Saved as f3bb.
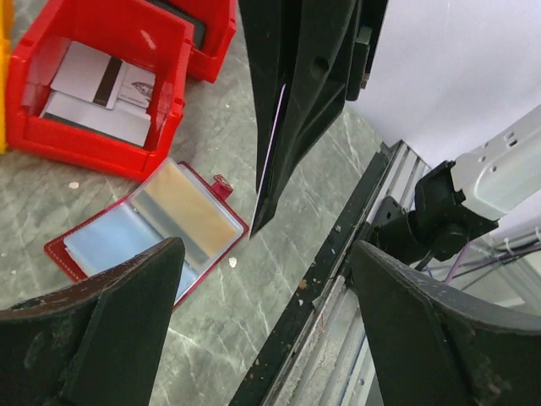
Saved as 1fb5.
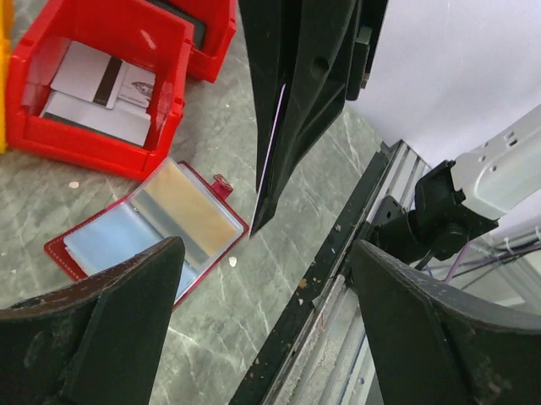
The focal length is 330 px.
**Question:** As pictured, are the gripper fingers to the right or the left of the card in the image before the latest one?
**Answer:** Right

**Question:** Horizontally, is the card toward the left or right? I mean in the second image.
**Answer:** Left

